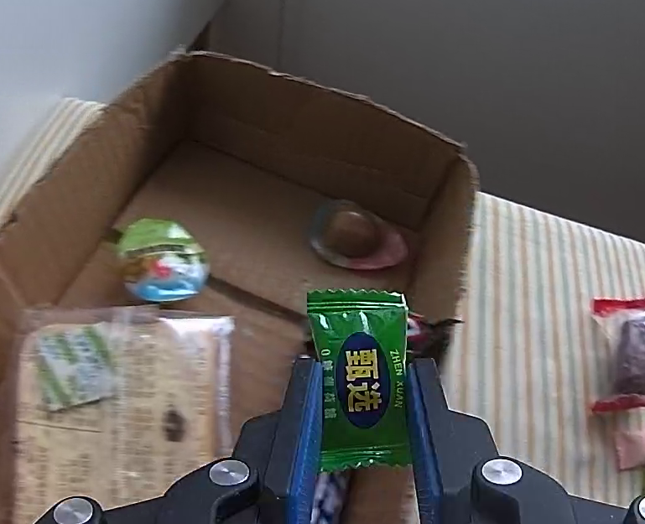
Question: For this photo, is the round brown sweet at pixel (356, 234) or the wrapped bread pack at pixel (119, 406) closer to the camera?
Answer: The nearer one is the wrapped bread pack.

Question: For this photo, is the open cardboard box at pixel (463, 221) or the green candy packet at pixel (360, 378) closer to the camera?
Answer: The nearer one is the green candy packet.

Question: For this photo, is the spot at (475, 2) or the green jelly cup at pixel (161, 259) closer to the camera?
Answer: The nearer one is the green jelly cup at pixel (161, 259).

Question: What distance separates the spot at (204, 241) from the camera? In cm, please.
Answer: About 25.5 cm.

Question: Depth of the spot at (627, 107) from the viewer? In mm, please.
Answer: Depth: 631 mm.

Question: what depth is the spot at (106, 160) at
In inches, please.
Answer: 9.0 in.

